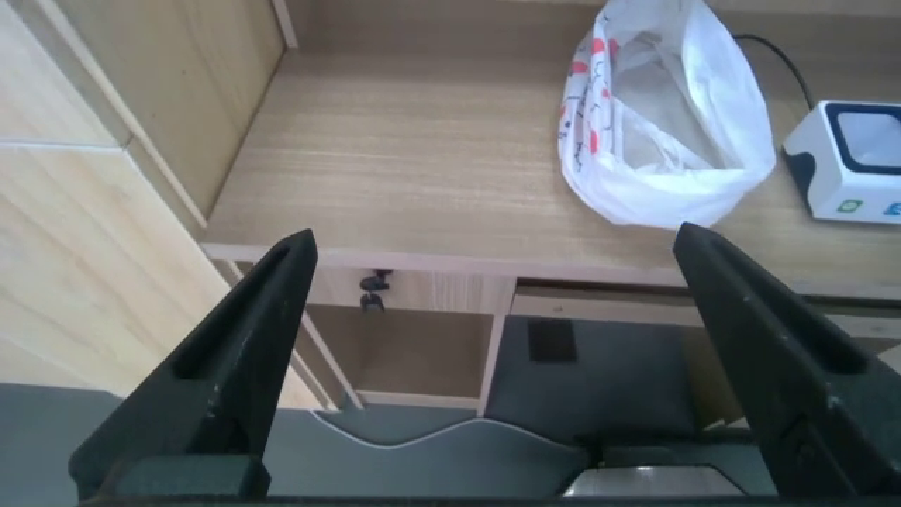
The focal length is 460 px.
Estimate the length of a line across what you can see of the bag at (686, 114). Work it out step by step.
Actual size ≈ 20.6 cm
Opposite edges: (561, 114), (767, 114)
Apparent size = 767 − 561 = 206 px
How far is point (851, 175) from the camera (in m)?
0.437
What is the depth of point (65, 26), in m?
0.300
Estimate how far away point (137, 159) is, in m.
0.381
